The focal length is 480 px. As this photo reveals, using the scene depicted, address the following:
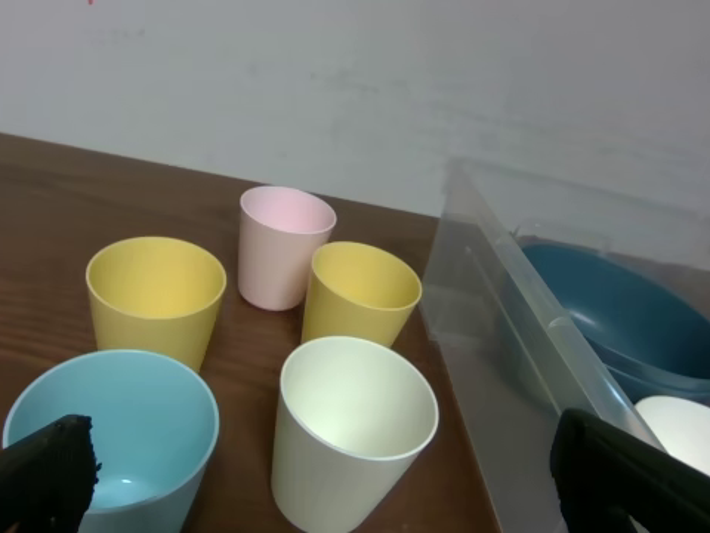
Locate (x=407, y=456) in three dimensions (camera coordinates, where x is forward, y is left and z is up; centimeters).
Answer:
(20.2, -2.1, -7.9)

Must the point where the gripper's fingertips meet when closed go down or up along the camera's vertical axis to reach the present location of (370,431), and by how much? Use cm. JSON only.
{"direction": "down", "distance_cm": 5.6}

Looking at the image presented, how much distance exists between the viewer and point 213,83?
51.7cm

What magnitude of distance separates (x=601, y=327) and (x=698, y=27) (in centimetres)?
35.8

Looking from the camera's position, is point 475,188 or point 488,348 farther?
point 475,188

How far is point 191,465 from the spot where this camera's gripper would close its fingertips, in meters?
0.142

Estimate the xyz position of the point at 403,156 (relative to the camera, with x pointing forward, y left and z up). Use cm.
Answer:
(58.9, -5.7, 13.3)

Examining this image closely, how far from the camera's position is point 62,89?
501mm

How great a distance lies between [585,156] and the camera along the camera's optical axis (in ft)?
2.013

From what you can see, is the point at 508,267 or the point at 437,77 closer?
the point at 508,267

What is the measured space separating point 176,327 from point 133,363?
0.038m

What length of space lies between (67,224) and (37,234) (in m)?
0.029

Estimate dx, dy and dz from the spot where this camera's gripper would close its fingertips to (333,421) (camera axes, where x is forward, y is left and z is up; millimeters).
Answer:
(176, 3, -53)

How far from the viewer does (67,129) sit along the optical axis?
524 mm

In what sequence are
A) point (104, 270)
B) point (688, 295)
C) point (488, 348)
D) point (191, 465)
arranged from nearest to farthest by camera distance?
point (191, 465) < point (104, 270) < point (488, 348) < point (688, 295)

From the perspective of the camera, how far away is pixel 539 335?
8.91 inches

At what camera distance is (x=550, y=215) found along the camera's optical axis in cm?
44.0

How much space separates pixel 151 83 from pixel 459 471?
1.584 feet

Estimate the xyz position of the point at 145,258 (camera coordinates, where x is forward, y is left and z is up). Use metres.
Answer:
(0.280, 0.127, 0.005)

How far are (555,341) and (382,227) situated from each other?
38.2 cm

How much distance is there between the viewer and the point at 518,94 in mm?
562

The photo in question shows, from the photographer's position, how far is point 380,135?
22.46 inches

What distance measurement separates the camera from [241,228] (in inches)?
13.92

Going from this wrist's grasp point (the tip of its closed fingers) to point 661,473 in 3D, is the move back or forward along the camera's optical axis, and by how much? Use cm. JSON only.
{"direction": "back", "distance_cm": 2.3}

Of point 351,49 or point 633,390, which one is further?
point 351,49

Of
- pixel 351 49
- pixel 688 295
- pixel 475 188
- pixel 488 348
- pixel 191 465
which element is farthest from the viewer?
pixel 351 49

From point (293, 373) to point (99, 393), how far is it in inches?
3.52
